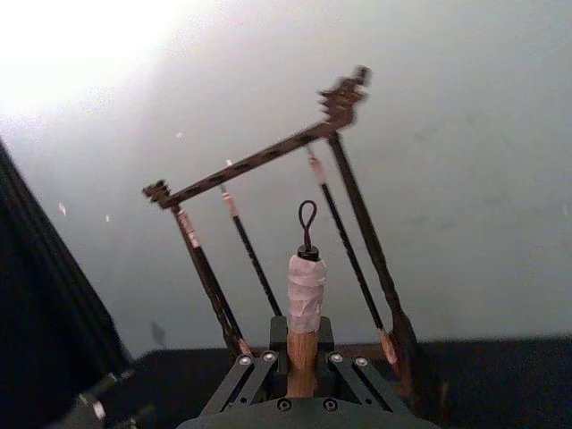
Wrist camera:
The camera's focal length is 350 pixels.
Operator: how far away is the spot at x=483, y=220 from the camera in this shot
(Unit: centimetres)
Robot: Roughly 42.6 centimetres from the viewpoint.
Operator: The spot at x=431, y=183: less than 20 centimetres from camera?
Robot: No
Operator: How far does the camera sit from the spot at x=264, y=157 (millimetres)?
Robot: I'd say 356 millimetres.
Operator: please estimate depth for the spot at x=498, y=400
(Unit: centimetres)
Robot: Roughly 37.4 centimetres from the viewpoint.
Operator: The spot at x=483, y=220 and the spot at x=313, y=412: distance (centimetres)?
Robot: Straight line: 40.8 centimetres.
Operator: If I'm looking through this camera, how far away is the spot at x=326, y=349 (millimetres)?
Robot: Estimated at 143 millimetres.
